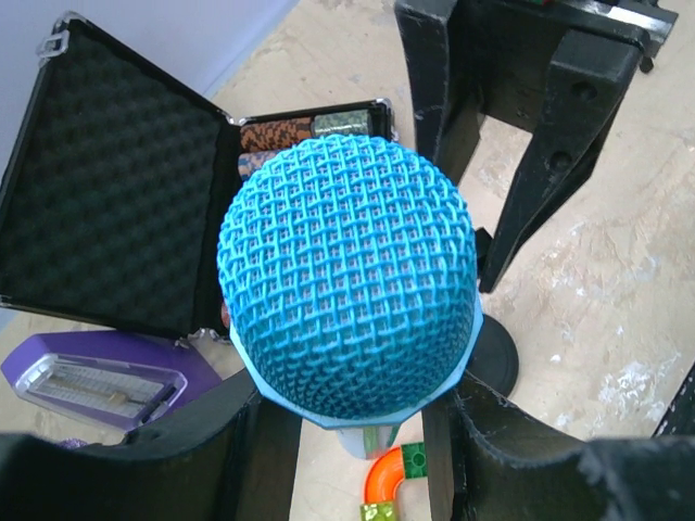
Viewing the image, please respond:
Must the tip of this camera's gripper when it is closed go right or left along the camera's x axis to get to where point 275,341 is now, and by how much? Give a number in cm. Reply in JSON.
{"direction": "left", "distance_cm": 1.7}

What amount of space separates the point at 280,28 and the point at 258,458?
0.756 metres

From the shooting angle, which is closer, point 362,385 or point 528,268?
point 362,385

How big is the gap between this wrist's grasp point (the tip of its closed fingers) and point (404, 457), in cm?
32.5

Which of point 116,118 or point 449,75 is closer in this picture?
point 449,75

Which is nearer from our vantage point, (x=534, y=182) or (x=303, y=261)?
(x=303, y=261)

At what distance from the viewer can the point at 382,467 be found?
454mm

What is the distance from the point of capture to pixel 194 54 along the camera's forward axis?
27.48 inches

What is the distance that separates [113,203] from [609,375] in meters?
0.526

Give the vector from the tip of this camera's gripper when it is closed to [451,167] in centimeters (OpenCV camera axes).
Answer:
(4.2, -6.8, 6.2)

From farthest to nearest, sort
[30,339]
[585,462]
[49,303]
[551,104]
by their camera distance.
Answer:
[49,303] → [30,339] → [551,104] → [585,462]

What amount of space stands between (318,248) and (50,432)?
651 millimetres

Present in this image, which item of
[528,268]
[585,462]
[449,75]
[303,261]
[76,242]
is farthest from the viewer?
[528,268]

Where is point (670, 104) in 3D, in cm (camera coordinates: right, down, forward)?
(38.1, -18.5, 51.7)

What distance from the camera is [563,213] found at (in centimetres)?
50.6

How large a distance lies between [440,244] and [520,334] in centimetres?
43.9

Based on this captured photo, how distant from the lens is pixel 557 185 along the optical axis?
16.6cm

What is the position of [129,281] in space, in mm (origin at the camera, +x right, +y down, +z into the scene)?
(-218, 21, 489)

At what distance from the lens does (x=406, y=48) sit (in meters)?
0.166

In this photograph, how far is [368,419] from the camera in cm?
8.5

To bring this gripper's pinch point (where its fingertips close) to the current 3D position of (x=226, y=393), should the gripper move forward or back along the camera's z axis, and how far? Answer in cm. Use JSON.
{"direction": "back", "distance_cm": 5.2}

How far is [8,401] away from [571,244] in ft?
2.328

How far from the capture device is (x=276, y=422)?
0.103m

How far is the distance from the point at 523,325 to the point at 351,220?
44.7 centimetres

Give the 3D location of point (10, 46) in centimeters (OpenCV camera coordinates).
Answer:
(-36.4, -23.2, 53.7)

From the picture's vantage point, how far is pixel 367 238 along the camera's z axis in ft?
0.247

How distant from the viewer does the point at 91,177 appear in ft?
1.573
